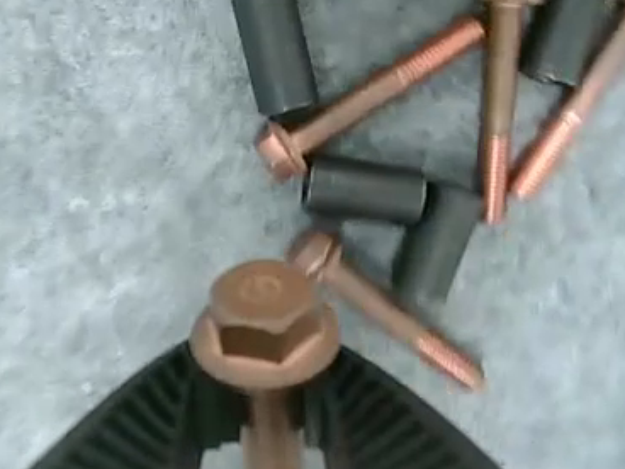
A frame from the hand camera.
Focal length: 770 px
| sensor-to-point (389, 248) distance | 241 millimetres |
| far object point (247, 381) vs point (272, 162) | Point (272, 162) |
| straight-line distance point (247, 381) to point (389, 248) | 133 millimetres |
